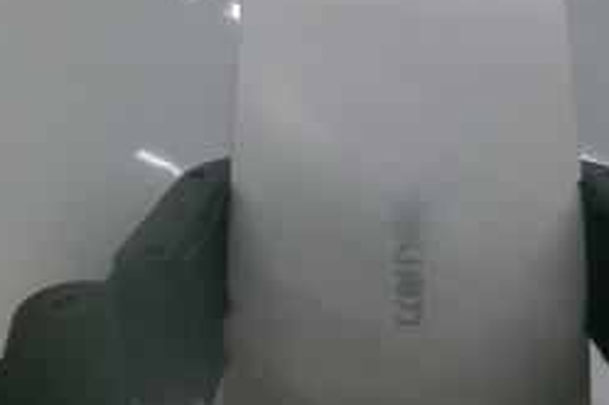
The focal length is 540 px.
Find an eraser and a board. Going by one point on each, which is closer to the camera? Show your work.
Eraser: at (401, 190), depth ≈ 8.6 cm
Board: at (15, 52), depth ≈ 20.8 cm
Compare the depths: 8.6 < 20.8
Closer to the camera: eraser
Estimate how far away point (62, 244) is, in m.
0.193
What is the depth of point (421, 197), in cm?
8.6
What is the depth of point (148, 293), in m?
0.069
